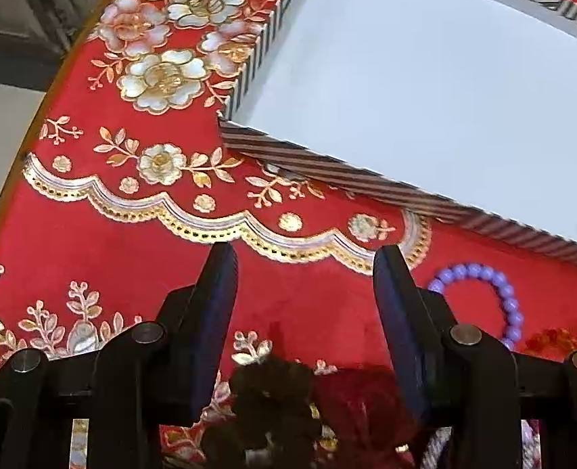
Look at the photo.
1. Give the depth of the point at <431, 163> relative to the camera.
25.0 cm
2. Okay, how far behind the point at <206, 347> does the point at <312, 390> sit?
11.5 cm
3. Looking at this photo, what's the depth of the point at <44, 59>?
120.0 cm
